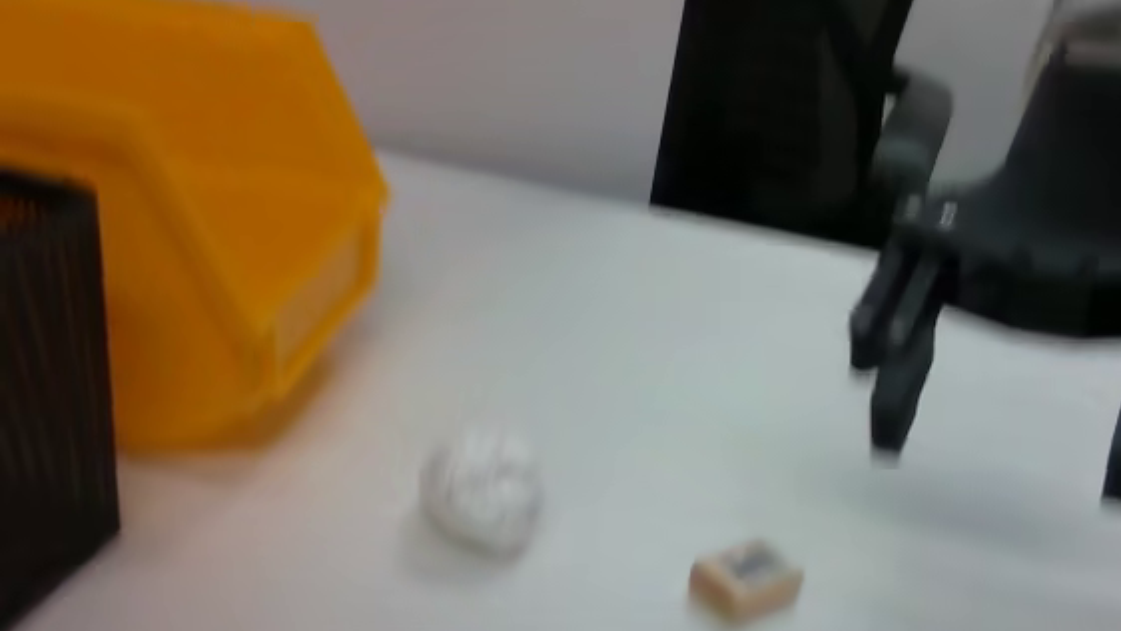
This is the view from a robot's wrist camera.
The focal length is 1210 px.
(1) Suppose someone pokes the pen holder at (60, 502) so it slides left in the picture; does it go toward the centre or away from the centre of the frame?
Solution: away from the centre
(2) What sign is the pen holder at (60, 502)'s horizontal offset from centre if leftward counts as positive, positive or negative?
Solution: positive
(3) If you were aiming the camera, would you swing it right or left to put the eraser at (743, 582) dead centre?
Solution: right
